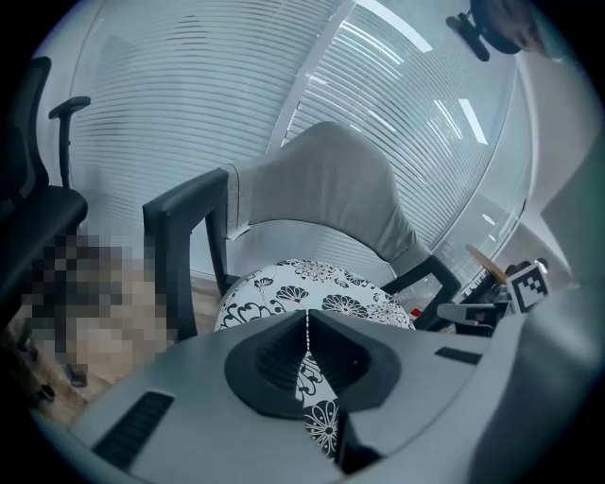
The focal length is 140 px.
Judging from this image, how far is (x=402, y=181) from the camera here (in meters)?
0.49

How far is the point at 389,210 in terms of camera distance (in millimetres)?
360

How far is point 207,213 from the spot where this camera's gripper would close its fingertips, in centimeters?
12.9

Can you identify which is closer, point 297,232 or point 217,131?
point 217,131

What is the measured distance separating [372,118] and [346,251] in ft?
1.82

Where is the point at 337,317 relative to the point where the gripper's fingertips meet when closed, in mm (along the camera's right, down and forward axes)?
(14, -2, -23)

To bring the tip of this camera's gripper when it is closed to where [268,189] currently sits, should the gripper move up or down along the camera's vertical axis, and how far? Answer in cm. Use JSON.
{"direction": "up", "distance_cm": 14.5}

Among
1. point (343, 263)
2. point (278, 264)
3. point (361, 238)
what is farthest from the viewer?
point (343, 263)

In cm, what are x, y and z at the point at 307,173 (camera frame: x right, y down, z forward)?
(0.9, -14.5, 29.3)

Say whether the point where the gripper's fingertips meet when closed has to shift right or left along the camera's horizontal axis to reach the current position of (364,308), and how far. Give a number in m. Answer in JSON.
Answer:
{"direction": "right", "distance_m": 0.117}

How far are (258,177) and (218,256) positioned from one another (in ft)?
0.46

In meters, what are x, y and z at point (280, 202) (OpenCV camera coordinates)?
(-0.049, -0.078, 0.289)

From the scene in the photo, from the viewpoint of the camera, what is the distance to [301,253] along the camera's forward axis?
629mm

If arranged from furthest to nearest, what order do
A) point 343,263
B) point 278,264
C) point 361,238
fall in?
1. point 343,263
2. point 361,238
3. point 278,264

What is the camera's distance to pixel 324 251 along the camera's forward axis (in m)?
0.65

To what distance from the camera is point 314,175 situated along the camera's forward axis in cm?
30.4

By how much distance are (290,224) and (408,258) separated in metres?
0.40

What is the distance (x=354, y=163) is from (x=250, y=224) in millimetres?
286

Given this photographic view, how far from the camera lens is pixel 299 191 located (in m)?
0.30

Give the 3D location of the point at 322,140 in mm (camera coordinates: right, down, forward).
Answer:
(41, -214, 267)

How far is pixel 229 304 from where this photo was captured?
17.7cm

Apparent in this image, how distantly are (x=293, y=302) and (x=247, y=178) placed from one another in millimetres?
202

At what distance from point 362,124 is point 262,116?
1.017 ft

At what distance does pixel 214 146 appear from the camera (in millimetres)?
347

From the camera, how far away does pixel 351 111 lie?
1.107 feet

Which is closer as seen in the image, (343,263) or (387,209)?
(387,209)
